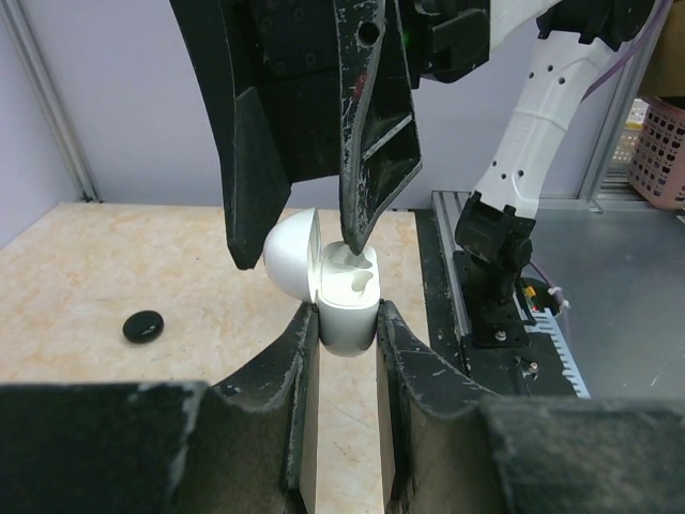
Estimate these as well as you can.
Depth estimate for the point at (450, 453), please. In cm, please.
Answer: 5.0 cm
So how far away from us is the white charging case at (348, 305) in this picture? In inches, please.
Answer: 5.0 in
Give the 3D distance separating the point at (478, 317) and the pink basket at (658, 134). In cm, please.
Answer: 53.7 cm
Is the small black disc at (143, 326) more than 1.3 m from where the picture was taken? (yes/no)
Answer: no
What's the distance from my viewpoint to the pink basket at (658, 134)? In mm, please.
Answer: 752 mm
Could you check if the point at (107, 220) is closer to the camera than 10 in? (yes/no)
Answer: no
